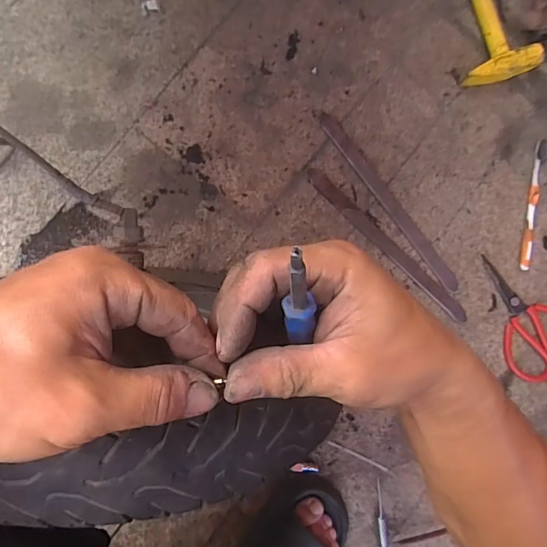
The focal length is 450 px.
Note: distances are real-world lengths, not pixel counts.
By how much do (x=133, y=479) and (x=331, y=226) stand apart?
0.44 meters

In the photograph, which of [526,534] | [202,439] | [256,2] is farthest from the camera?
[256,2]

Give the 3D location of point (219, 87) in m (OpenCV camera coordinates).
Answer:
(-0.070, -0.237, 0.579)

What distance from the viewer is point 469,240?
618 mm

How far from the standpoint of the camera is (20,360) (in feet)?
0.46

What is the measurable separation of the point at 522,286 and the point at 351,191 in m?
0.27

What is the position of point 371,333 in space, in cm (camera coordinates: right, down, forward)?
(4.2, 2.6, 19.4)

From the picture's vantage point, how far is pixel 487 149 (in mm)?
625

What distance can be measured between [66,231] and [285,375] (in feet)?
1.45

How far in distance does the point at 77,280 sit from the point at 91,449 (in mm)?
90

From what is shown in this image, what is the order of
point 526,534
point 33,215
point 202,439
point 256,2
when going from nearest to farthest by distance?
1. point 202,439
2. point 526,534
3. point 33,215
4. point 256,2

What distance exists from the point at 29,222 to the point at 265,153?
0.30 metres

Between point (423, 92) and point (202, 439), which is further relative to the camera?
point (423, 92)

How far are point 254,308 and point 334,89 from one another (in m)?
0.49

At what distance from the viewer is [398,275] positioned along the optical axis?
0.60 m

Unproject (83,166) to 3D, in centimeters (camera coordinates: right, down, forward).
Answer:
(-23.4, -13.1, 54.5)

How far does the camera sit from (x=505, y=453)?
0.24 metres

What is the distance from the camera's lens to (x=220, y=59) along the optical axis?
1.909 ft

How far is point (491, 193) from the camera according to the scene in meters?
0.62

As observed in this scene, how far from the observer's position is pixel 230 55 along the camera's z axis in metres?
0.58

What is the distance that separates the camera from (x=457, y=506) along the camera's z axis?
0.26 m

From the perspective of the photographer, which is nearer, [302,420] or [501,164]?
[302,420]

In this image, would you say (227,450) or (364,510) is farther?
(364,510)
